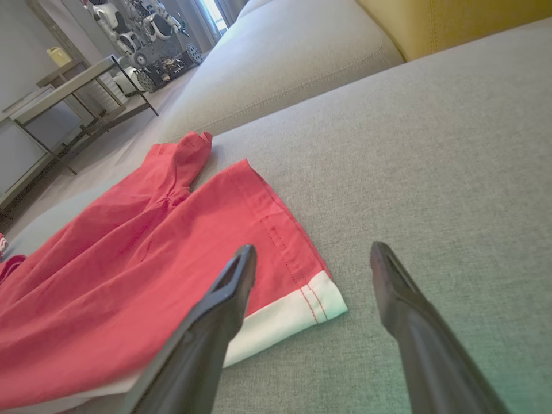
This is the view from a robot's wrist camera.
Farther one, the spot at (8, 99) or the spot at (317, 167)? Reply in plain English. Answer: The spot at (8, 99) lies farther out.
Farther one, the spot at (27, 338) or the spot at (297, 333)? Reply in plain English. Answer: The spot at (27, 338) lies farther out.
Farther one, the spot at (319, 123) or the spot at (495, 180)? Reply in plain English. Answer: The spot at (319, 123) lies farther out.
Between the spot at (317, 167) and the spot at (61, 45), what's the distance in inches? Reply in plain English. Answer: Approximately 147.6 inches.
